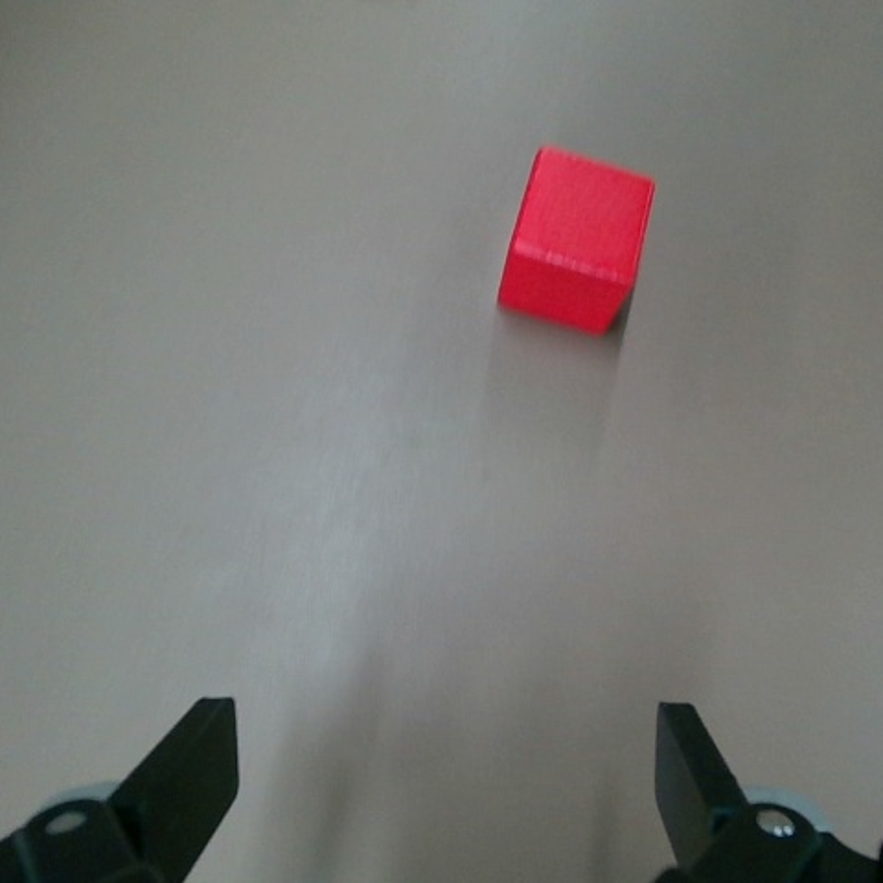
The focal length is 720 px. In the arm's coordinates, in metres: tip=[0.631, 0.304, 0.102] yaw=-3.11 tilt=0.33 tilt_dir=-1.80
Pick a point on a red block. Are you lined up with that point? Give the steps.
Red block: at (571, 267)
Going straight down, the gripper lands at: (442, 680)
Error right in the image: about 0.048 m
Error up in the image: about 0.152 m
Image right, in the arm's axes = (cos(yaw), sin(yaw)) = (cos(-3.11), sin(-3.11)) = (-1.000, -0.032)
Image up, in the arm's axes = (-sin(yaw), cos(yaw)) = (0.032, -1.000)
Move = error right * image right + error up * image up = 0.048 * (-1.000, -0.032) + 0.152 * (0.032, -1.000) = (-0.043, -0.154) m
Goal = tip + move = (0.631, 0.304) + (-0.043, -0.154) = (0.588, 0.150) m
Distance to move = sqrt((-0.043)^2 + (-0.154)^2) = 0.160 m
Lined up (within 0.02 m)? 0.160 >= 0.02, so no
